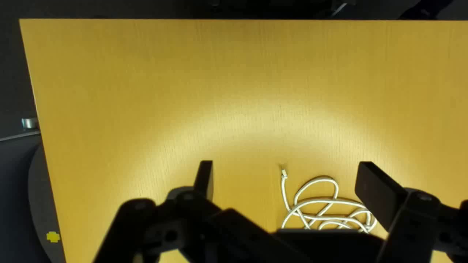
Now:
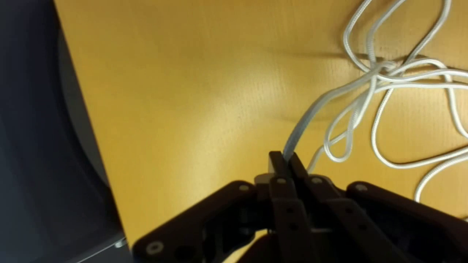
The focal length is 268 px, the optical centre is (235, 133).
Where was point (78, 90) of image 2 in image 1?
[45, 197]
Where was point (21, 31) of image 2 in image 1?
[8, 168]
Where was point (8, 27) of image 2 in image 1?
[0, 170]
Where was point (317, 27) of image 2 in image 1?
[239, 194]
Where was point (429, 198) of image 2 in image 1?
out of view
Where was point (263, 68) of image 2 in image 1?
hidden
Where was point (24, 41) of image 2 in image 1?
[8, 172]
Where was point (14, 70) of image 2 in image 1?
out of view
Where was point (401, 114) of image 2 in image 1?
hidden
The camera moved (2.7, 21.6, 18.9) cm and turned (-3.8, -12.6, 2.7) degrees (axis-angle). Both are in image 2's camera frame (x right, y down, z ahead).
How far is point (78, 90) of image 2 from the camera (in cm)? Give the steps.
In image 1: (45, 197)
Lens distortion: small
With the camera's turn undone = (45, 197) rotated by (3.8, 12.6, -2.7) degrees = (127, 179)
Parallax in y = 179 − 90 = 89 px
Pixels from centre = 179 − 133 = 46 px
Depth = (focal length × move down − pixels from centre × move ahead) ÷ parallax = (268 × 21.6 − 46 × 18.9) ÷ 89 = (5788.8 − 869.4) ÷ 89 = 4919.4 ÷ 89 = 55.3 cm
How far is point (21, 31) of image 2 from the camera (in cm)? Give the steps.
In image 1: (8, 168)
Lens distortion: small
With the camera's turn undone = (8, 168) rotated by (3.8, 12.6, -2.7) degrees = (97, 154)
Parallax in y = 154 − 31 = 123 px
Pixels from centre = 154 − 133 = 21 px
Depth = (focal length × move down − pixels from centre × move ahead) ÷ parallax = (268 × 21.6 − 21 × 18.9) ÷ 123 = (5788.8 − 396.9) ÷ 123 = 5391.9 ÷ 123 = 43.8 cm
